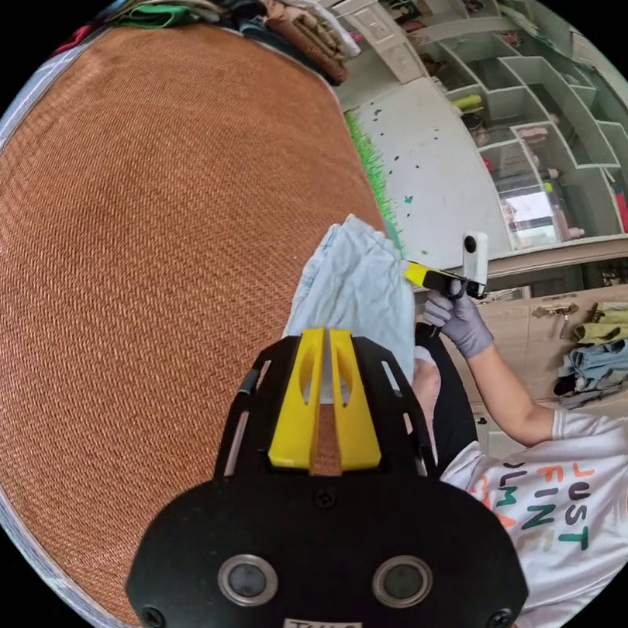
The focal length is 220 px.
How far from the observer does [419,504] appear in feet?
0.126

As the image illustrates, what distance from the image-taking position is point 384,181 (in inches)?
75.25

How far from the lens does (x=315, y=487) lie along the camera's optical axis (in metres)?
0.046

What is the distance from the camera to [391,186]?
1899 millimetres

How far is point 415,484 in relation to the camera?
0.044 meters

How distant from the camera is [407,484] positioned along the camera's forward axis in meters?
0.044

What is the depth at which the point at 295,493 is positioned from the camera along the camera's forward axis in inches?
1.75

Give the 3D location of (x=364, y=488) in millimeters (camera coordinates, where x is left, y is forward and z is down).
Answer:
(-13, 45, 46)

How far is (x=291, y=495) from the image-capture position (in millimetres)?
44

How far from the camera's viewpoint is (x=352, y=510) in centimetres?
4.0
